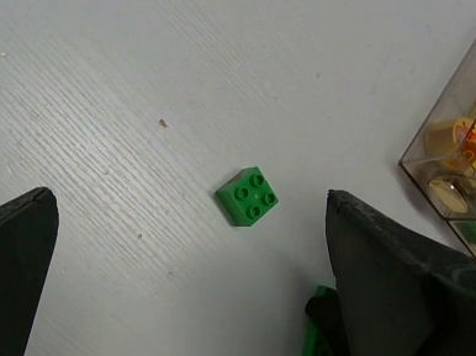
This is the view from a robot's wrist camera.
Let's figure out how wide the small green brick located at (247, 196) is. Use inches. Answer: 1.5 inches.
